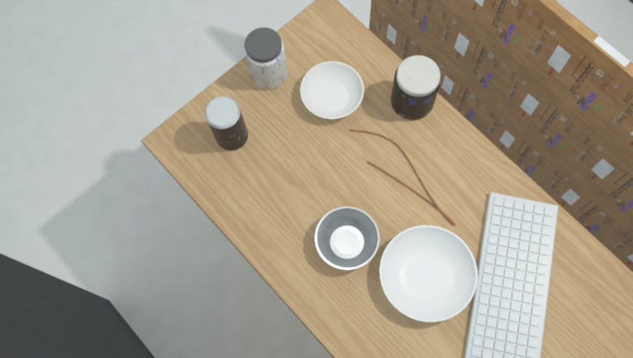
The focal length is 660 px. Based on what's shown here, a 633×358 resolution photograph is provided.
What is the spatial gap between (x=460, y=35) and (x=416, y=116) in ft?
0.859

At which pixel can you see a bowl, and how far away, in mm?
(428, 273), 1234 mm

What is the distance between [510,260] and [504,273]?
2.7cm

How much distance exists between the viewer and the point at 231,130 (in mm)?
1234

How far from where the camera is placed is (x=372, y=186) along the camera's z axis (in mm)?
1295

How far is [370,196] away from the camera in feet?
4.230

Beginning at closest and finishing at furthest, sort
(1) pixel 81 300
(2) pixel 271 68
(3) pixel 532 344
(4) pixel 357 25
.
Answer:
(3) pixel 532 344 < (2) pixel 271 68 < (4) pixel 357 25 < (1) pixel 81 300

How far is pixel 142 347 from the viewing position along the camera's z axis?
181.3cm

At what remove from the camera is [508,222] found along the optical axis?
1246 mm

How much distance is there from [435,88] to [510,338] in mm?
474

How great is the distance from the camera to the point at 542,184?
1.630m

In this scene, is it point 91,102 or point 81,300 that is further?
point 91,102

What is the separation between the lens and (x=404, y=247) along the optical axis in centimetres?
124.0

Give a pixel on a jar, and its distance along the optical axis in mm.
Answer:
(266,58), 1250 mm

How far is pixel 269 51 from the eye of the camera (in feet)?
4.114

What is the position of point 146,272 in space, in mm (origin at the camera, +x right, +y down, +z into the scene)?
(-497, 274, 1936)

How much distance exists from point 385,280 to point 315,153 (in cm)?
29.2

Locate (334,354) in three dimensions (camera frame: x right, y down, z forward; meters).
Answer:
(0.032, 0.318, 1.197)

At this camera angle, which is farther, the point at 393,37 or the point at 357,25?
the point at 393,37
